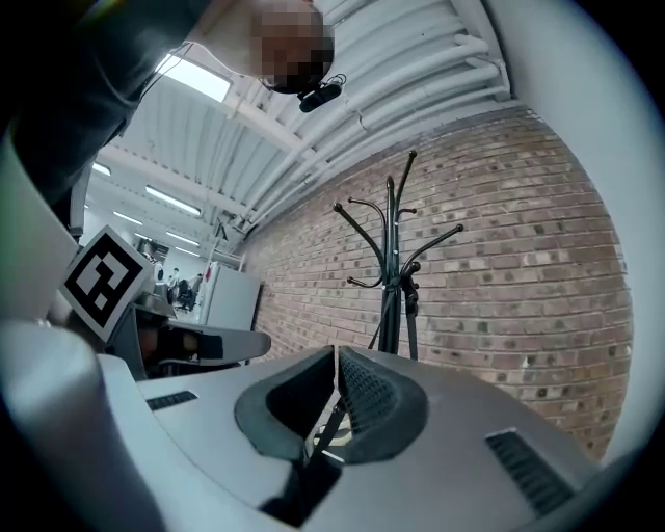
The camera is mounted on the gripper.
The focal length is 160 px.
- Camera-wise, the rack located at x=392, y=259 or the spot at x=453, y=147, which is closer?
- The rack located at x=392, y=259.
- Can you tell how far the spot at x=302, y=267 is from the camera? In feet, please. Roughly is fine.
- 4 ft.
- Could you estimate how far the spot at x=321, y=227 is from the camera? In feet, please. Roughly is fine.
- 4 ft.
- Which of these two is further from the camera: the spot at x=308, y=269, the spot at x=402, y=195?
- The spot at x=308, y=269.
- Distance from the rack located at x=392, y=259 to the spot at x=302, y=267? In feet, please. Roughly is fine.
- 3 ft.
